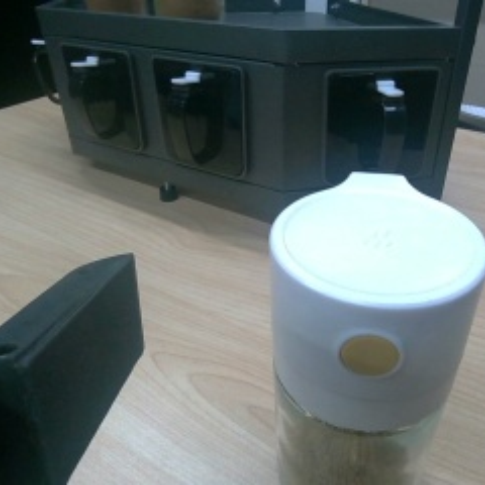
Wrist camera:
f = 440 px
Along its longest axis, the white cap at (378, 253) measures eight centimetres.
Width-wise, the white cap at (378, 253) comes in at five centimetres.
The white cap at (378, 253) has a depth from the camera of eleven centimetres.
